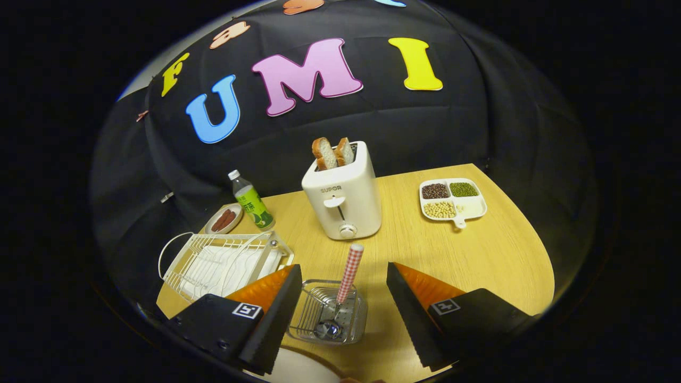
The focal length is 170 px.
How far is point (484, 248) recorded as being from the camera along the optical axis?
0.231m

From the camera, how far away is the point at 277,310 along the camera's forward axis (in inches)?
2.89

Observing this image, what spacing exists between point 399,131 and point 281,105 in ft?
1.393

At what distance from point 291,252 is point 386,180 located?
0.369m

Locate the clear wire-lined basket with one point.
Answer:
(329,314)

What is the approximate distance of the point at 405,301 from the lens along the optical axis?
0.297 ft

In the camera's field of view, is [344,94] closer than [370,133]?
Yes

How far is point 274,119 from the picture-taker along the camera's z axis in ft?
1.729

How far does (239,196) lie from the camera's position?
15.64 inches

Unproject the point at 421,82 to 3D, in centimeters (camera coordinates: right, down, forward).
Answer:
(26.6, -46.4, 42.9)

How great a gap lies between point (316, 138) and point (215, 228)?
0.550 metres

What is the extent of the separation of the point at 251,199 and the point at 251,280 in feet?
0.853

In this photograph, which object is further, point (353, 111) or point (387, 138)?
point (387, 138)

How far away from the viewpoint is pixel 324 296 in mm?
217

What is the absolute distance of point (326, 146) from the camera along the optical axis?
0.376 meters

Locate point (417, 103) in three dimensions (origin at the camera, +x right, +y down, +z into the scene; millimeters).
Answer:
(253, -379, 483)

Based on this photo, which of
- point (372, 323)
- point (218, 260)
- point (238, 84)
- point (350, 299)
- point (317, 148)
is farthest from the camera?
point (238, 84)

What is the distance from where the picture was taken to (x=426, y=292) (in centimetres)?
8.6
